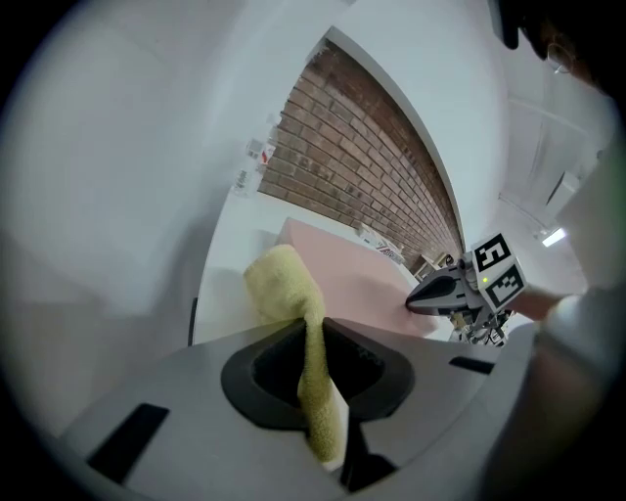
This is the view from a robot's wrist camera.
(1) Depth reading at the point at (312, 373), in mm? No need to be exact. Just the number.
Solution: 88
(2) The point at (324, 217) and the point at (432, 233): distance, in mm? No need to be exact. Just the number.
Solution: 1720
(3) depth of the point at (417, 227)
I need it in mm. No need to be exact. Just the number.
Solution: 1303
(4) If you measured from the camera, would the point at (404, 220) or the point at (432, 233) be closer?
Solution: point at (404, 220)
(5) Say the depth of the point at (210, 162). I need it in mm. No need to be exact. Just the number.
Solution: 337
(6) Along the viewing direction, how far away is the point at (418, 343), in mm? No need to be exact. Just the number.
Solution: 55
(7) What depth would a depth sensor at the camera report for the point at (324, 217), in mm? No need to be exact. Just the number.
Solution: 598
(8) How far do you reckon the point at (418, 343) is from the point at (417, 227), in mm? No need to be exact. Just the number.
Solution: 1630
